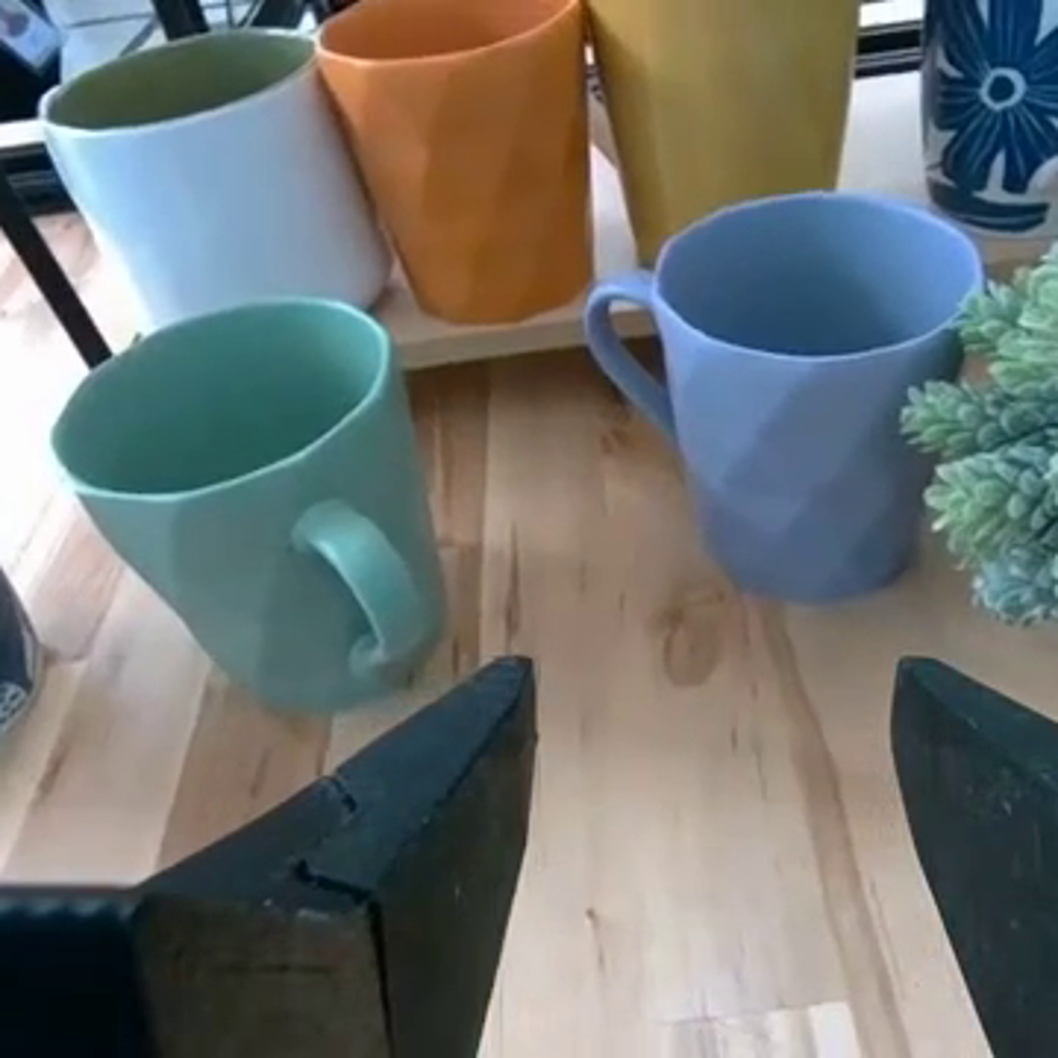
* **the green mug width, estimated:** 7.7 cm
* **the green mug depth:** 29.0 cm
* **length of the green mug:** 11.9 cm
